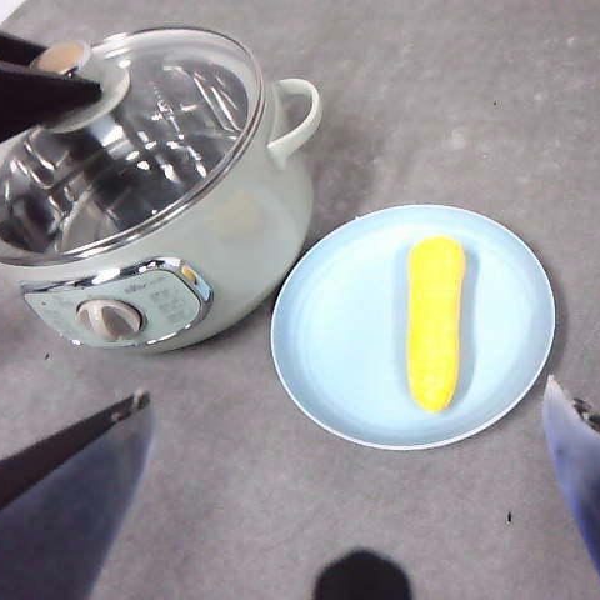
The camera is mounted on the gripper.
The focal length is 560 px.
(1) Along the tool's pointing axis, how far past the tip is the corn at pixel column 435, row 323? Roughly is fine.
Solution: The corn at pixel column 435, row 323: 0.23 m.
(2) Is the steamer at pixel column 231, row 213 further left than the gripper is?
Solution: yep
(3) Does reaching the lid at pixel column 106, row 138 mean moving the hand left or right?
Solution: The answer is left.
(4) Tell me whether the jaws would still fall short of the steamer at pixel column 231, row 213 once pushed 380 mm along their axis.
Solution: nope
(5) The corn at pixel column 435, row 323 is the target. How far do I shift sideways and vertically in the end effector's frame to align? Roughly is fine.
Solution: Move the gripper 0.06 m to the right and 0.08 m down.
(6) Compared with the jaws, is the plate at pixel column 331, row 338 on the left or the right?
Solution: The plate at pixel column 331, row 338? left.
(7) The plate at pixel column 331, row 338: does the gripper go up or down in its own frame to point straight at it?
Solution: The gripper should go down.
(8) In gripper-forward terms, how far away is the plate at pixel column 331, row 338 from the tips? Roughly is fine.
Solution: The plate at pixel column 331, row 338: 0.27 m.
